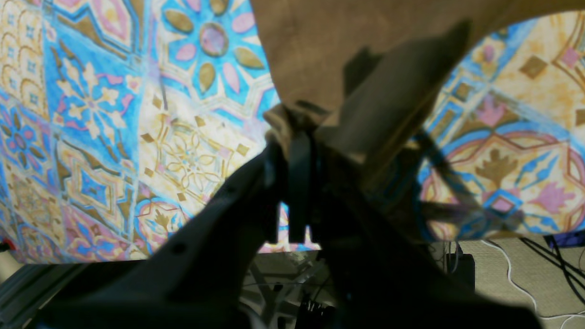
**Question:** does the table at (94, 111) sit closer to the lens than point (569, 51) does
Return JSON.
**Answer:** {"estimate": false}

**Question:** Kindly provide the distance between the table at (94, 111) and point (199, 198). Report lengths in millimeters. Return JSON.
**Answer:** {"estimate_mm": 104}

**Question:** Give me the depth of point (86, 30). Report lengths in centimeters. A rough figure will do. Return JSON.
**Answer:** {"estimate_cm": 17}

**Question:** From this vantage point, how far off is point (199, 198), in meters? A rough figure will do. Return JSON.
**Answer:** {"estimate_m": 0.20}

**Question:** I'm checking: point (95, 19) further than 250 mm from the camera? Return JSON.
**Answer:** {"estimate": false}

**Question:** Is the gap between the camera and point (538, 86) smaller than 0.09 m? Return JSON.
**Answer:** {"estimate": false}

